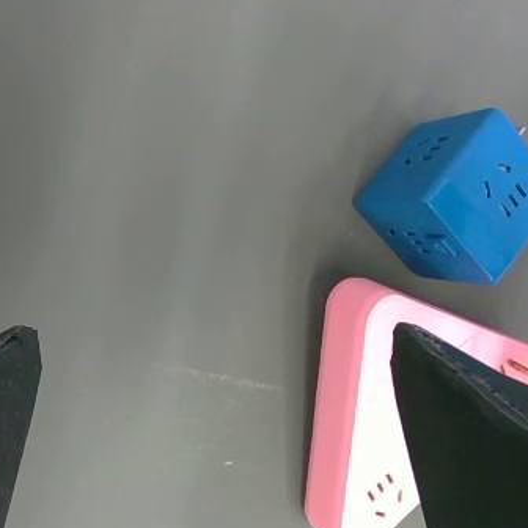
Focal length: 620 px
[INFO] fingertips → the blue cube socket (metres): 0.171
